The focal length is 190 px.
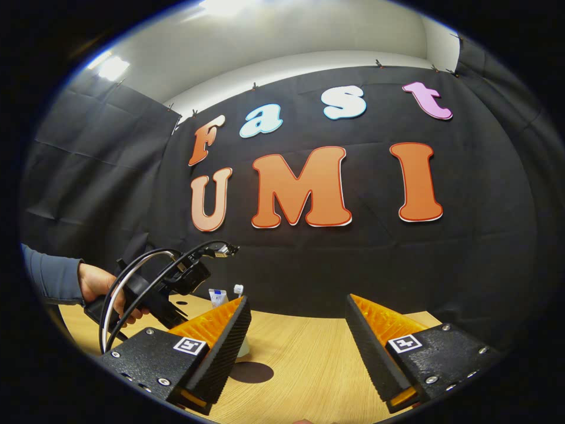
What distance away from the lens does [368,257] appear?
523 mm

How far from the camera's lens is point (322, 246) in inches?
23.50

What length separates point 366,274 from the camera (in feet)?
1.689

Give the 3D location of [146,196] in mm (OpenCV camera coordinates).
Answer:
(-918, -122, 1021)

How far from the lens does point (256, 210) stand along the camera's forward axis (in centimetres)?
73.8

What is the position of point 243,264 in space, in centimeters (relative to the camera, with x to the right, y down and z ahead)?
(-15.9, 23.4, 71.8)

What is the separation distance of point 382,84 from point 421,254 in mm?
862

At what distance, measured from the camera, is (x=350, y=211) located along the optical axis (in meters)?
0.572

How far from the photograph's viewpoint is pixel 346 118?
2.124ft

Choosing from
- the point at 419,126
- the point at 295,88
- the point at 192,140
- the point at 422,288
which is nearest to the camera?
the point at 422,288

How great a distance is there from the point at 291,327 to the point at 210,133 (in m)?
1.192

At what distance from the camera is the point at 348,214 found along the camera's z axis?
0.573 metres

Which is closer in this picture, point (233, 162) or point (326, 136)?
point (326, 136)

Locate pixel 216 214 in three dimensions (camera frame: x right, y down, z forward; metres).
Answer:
(-0.302, 0.009, 0.832)

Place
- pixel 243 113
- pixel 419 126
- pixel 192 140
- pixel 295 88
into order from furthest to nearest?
pixel 192 140, pixel 243 113, pixel 295 88, pixel 419 126

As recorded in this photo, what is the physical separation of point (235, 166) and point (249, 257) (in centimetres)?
46.7

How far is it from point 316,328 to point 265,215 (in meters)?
0.484

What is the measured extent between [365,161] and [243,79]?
4.717ft

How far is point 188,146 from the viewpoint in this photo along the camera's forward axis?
1.108 m

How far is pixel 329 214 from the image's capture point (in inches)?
23.67

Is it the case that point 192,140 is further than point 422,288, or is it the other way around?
point 192,140

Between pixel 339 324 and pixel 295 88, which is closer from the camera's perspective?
pixel 339 324

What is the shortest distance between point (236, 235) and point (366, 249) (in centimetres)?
50.3
